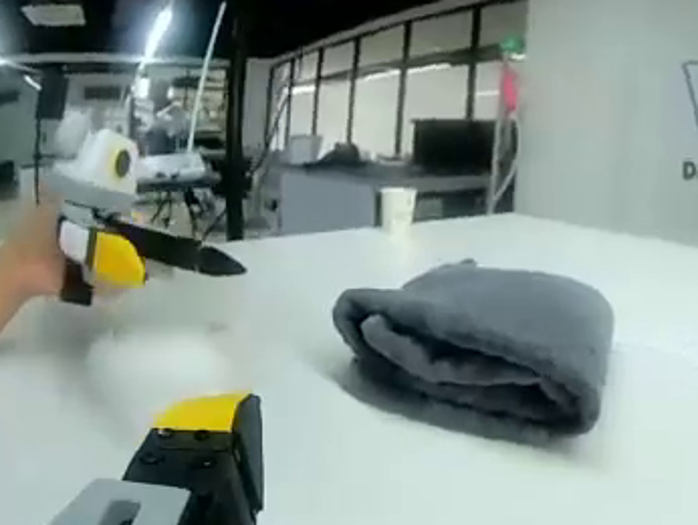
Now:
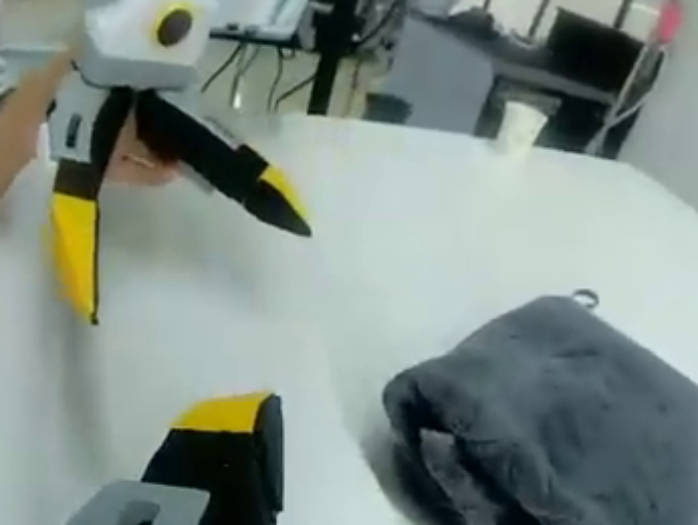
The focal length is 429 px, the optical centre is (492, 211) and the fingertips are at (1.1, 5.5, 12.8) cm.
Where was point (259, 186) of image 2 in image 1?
[205, 252]
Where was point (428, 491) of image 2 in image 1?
[382, 374]
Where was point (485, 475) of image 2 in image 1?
[409, 329]
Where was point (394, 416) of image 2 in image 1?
[344, 331]
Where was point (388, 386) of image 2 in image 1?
[334, 309]
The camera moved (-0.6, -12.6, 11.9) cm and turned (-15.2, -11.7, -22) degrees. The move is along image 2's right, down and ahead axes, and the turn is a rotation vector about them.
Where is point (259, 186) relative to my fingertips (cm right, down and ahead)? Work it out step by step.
In image 1: (205, 252)
Lens distortion: too large to triangulate
Depth: about 22.9 cm
Right of the camera: about -13.9 cm
Down from the camera: about -1.5 cm
From the fingertips = (right, down, depth) - fingertips = (-13.9, -1.5, 22.9) - (1.1, 5.5, 12.8) = (-15.0, -7.0, 10.1) cm
Between the fingers? no
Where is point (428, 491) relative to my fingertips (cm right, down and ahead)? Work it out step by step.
In image 1: (382, 374)
Lens distortion: too large to triangulate
Depth: about 19.0 cm
Right of the camera: about -3.4 cm
Down from the camera: about 14.8 cm
From the fingertips = (right, down, depth) - fingertips = (-3.4, 14.8, 19.0) - (1.1, 5.5, 12.8) = (-4.5, 9.3, 6.2) cm
Between the fingers? no
